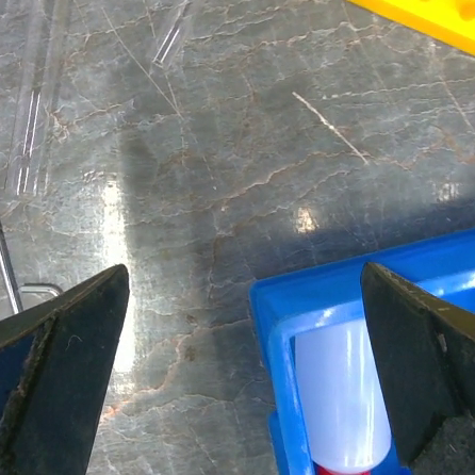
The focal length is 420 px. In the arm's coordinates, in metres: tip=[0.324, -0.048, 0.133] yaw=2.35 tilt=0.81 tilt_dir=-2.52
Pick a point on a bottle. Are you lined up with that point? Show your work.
Bottle: at (341, 394)
Spot straight below the gripper: (215, 233)
Error right in the picture ~ 0.066 m
Error up in the picture ~ -0.088 m
Picture right, in the arm's axes = (cos(yaw), sin(yaw)) = (cos(2.35), sin(2.35)) = (-0.703, 0.711)
Picture up, in the arm's axes = (-sin(yaw), cos(yaw)) = (-0.711, -0.703)
Move = error right * picture right + error up * picture up = 0.066 * (-0.703, 0.711) + (-0.088) * (-0.711, -0.703) = (0.016, 0.109) m
Goal = tip + move = (0.324, -0.048) + (0.016, 0.109) = (0.340, 0.061) m
Length of the move = sqrt(0.016**2 + 0.109**2) = 0.110 m
Lined up (within 0.02 m)? 0.110 >= 0.02, so no
